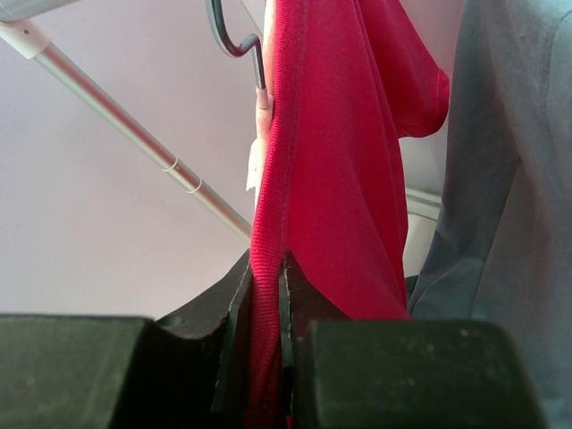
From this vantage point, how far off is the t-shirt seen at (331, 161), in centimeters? 15.7cm
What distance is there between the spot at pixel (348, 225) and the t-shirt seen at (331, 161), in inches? 1.2in
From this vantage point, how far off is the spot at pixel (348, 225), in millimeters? 165mm
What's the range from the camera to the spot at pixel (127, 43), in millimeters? 397mm
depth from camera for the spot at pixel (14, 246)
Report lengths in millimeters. 384mm
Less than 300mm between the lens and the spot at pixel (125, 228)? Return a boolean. False
